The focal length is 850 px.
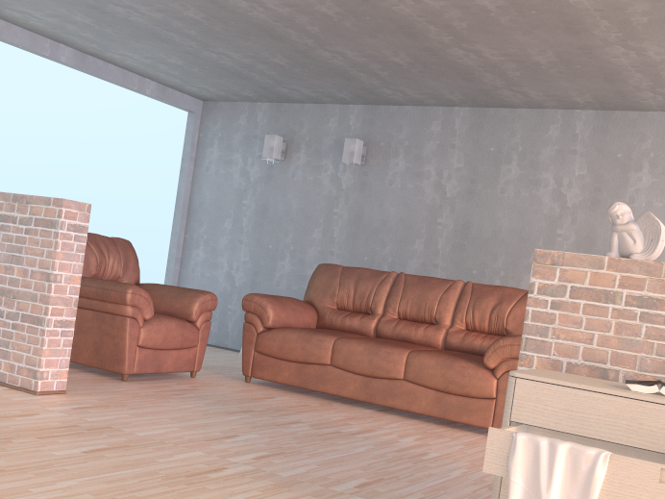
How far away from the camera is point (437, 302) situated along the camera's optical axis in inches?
246

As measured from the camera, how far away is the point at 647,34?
4916 mm

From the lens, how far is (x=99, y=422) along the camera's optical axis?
4.04 meters

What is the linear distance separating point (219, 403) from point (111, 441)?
1.46 m

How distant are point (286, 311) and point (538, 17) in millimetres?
2718

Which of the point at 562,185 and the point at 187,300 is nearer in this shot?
the point at 187,300

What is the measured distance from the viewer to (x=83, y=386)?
197 inches

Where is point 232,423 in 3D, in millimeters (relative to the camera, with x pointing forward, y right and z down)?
(4492, -534, 924)

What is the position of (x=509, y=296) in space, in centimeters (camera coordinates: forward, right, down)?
(606, 126, 34)

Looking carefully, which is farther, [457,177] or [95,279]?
[457,177]

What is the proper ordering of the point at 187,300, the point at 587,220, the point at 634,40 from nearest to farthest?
1. the point at 634,40
2. the point at 187,300
3. the point at 587,220

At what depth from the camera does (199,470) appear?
11.1 feet

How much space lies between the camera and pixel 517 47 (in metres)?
5.52

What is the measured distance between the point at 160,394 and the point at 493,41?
3.03 m

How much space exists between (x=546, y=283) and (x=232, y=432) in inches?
72.8

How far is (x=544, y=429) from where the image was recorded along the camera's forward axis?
2859 millimetres

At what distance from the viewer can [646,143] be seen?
6.64m

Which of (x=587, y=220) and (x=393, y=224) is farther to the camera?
(x=393, y=224)

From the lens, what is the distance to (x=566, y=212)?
6892 mm

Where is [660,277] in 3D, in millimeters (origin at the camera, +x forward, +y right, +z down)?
(3029, 1168, 100)

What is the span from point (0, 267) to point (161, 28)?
238 cm

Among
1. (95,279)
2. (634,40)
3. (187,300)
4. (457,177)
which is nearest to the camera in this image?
(634,40)

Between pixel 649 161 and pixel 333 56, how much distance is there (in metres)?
2.56
